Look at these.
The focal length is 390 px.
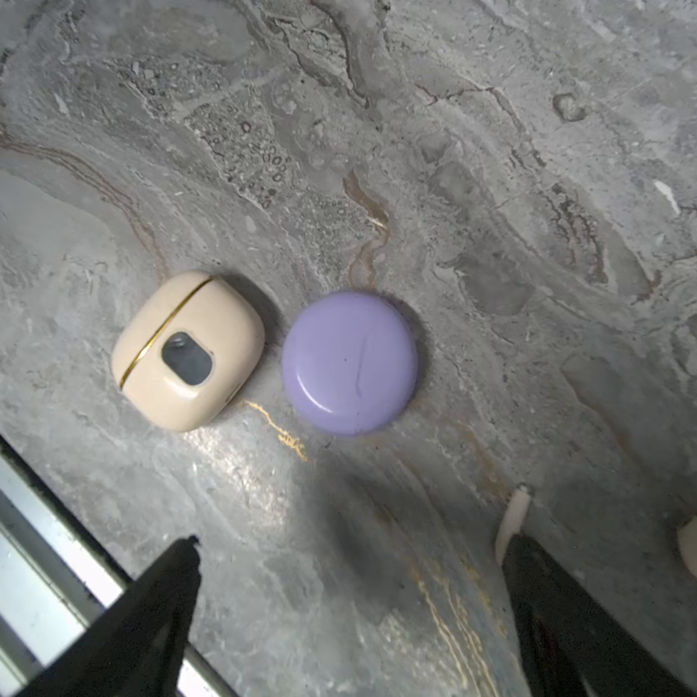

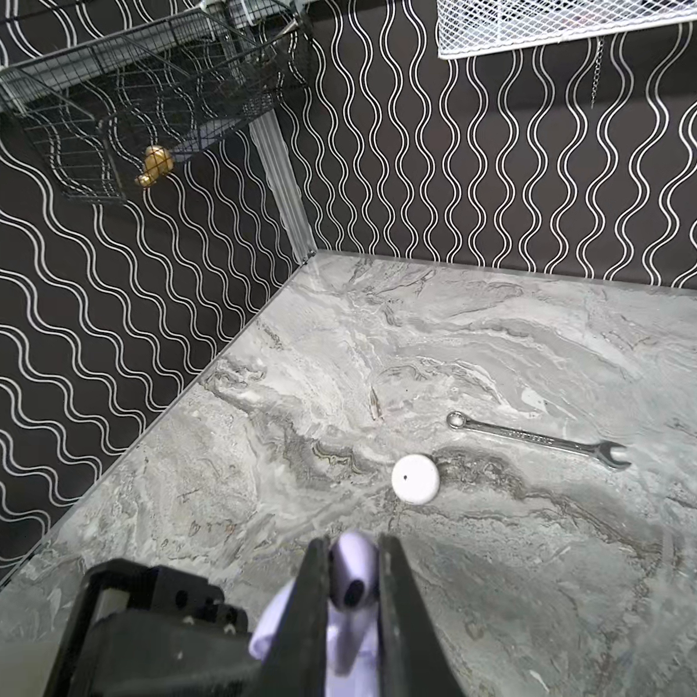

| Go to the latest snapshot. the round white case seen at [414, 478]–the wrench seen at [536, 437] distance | 139 millimetres |
